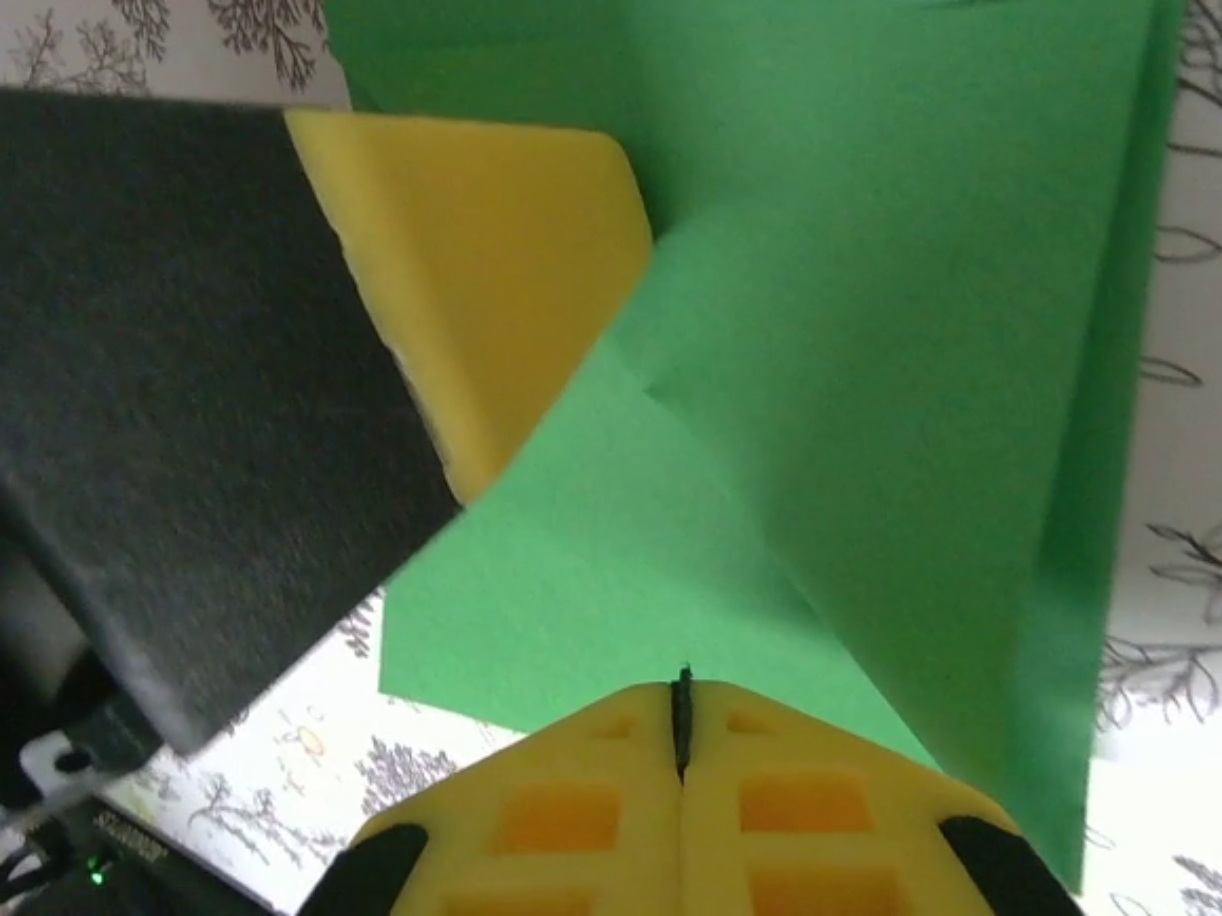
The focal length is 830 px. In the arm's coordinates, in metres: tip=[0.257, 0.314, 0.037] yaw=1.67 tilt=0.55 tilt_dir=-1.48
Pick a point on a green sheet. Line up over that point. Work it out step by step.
Green sheet: pixel (822, 482)
Going straight down, the gripper lands at: (772, 603)
Offset right in the picture: about 0.006 m
Offset up in the picture: about 0.021 m
Picture right, in the arm's axes = (cos(yaw), sin(yaw)) = (cos(1.67), sin(1.67)) = (-0.099, 0.995)
Picture up, in the arm's axes = (-sin(yaw), cos(yaw)) = (-0.995, -0.099)
Move = offset right * picture right + offset up * picture up = 0.006 * (-0.099, 0.995) + 0.021 * (-0.995, -0.099) = (-0.021, 0.004) m
Goal = tip + move = (0.257, 0.314) + (-0.021, 0.004) = (0.236, 0.318) m
Distance to move = sqrt((-0.021)^2 + 0.004^2) = 0.021 m
Already lined up (within 0.02 m)? 0.021 >= 0.02, so no
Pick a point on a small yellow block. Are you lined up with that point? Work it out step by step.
Small yellow block: pixel (492, 239)
Going straight down, the gripper lands at: (772, 603)
Offset right in the picture: about -0.015 m
Offset up in the picture: about 0.055 m
Picture right, in the arm's axes = (cos(yaw), sin(yaw)) = (cos(1.67), sin(1.67)) = (-0.099, 0.995)
Picture up, in the arm's axes = (-sin(yaw), cos(yaw)) = (-0.995, -0.099)
Move = offset right * picture right + offset up * picture up = -0.015 * (-0.099, 0.995) + 0.055 * (-0.995, -0.099) = (-0.053, -0.020) m
Goal = tip + move = (0.257, 0.314) + (-0.053, -0.020) = (0.204, 0.294) m
Distance to move = sqrt((-0.053)^2 + (-0.020)^2) = 0.057 m
Lined up (within 0.02 m)? 0.057 >= 0.02, so no
